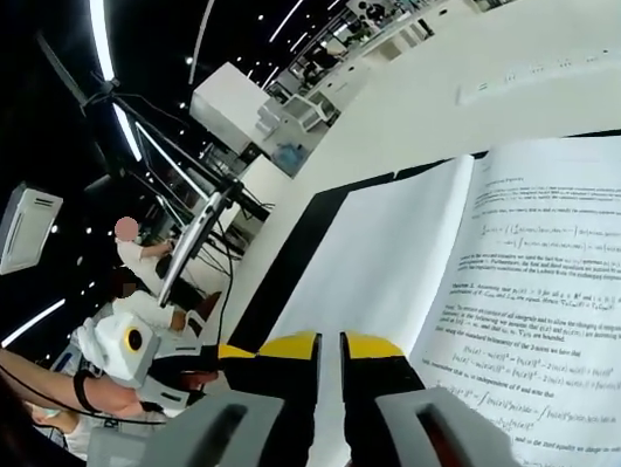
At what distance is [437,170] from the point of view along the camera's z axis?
200 millimetres

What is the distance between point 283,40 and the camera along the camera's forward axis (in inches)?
165.27

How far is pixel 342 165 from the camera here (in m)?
0.418

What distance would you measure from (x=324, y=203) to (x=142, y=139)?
17.79 inches

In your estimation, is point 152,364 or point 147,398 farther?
point 152,364

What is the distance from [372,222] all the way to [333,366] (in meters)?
0.143

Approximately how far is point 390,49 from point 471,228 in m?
3.007

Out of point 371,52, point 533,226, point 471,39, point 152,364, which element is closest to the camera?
point 533,226

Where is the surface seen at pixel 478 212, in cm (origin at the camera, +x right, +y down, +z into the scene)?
(11.0, -1.3, 13.5)

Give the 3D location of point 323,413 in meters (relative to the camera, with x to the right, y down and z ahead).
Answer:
(0.007, 0.126, 0.138)

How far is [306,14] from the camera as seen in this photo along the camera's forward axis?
3.764m

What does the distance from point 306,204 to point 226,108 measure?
13.962 feet

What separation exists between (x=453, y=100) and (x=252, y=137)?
13.671 ft

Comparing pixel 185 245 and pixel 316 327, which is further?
pixel 185 245

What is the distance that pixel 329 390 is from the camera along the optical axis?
0.149 m

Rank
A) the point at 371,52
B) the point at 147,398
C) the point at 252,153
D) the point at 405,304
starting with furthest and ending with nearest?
the point at 252,153 → the point at 371,52 → the point at 147,398 → the point at 405,304

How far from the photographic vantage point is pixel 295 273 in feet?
1.028

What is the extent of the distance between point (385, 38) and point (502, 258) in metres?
2.577

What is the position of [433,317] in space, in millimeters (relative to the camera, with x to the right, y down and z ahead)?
(70, 49, 124)

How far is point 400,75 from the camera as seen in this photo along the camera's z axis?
1.701ft

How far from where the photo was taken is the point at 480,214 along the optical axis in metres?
0.133

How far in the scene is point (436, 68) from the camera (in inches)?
14.48

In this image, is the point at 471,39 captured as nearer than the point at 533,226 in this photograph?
No
